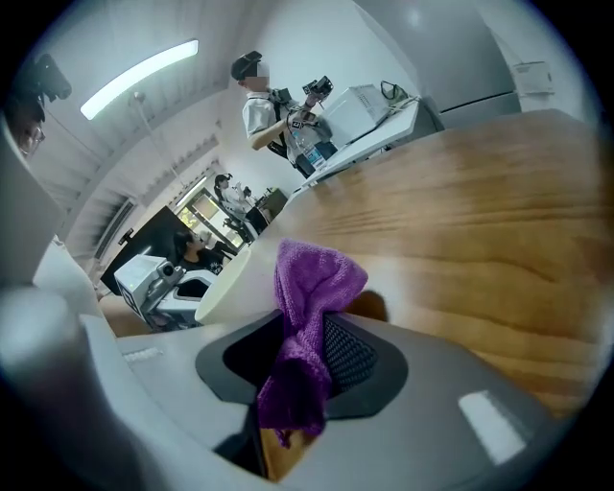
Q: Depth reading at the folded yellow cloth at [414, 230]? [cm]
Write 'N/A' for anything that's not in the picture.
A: N/A
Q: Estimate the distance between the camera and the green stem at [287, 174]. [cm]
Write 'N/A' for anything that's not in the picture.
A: N/A
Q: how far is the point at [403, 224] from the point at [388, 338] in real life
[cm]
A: about 13.9 centimetres
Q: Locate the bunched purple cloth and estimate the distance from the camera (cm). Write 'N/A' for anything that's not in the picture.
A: [302, 316], 9.7 centimetres
